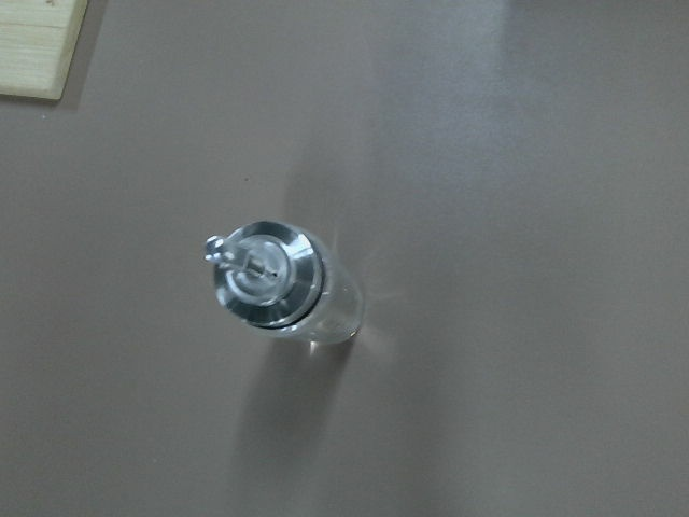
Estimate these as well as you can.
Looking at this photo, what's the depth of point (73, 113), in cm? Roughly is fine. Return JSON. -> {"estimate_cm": 46}
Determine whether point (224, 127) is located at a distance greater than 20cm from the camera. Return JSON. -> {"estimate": true}
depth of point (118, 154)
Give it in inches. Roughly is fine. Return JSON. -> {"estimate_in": 17}
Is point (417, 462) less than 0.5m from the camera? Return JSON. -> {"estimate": true}
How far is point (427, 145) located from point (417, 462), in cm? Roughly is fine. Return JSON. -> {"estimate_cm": 24}
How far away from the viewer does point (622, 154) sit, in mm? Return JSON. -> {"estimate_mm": 382}
